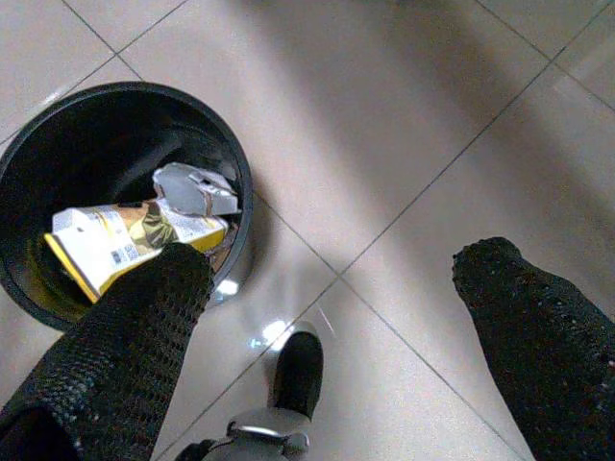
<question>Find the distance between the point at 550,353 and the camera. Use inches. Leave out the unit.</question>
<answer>2.6</answer>
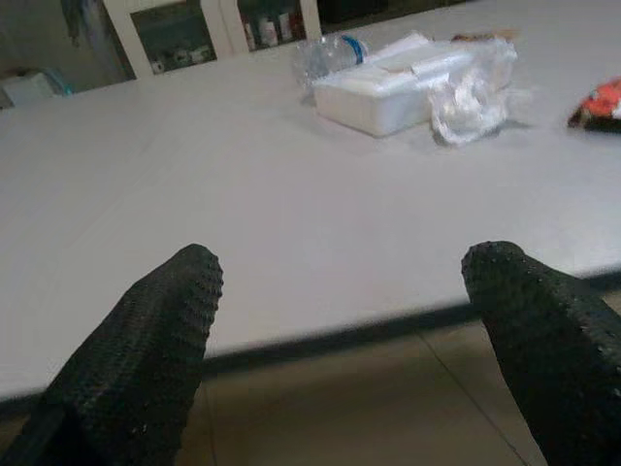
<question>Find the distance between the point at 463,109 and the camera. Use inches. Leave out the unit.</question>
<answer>11.5</answer>
